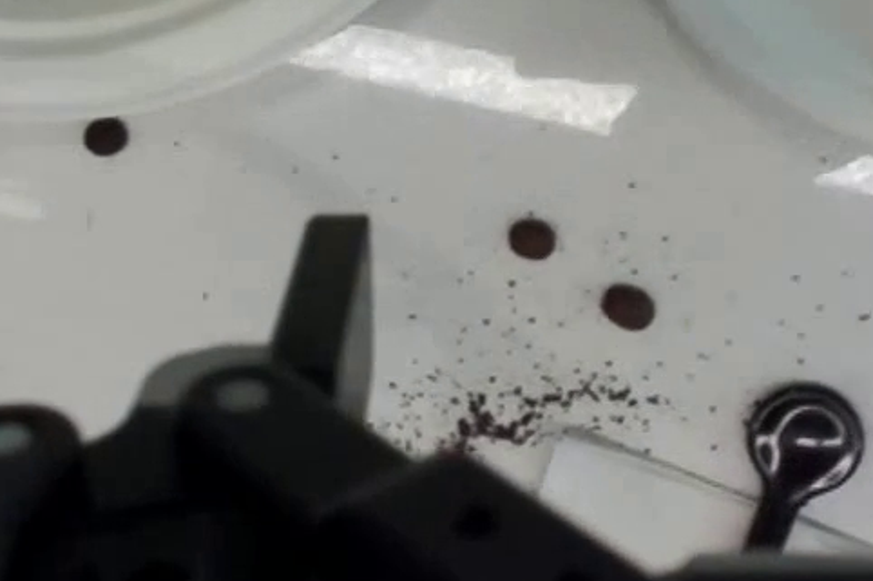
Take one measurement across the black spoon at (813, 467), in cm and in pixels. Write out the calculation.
True size ≈ 1.9 cm
Edge pixels: (755, 466), (855, 468)
Apparent size = √((855 − 755)² + (468 − 466)²) = 100 px
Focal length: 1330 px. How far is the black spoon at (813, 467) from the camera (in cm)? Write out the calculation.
Distance = focal length × true size ÷ apparent size = 1330 × 1.9 ÷ 100 = 25.3 cm
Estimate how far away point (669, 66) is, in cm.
24.4
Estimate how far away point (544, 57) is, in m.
0.248
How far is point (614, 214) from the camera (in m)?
0.252
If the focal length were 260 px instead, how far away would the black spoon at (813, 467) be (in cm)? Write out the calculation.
Distance = focal length × true size ÷ apparent size = 260 × 1.9 ÷ 100 = 4.9 cm
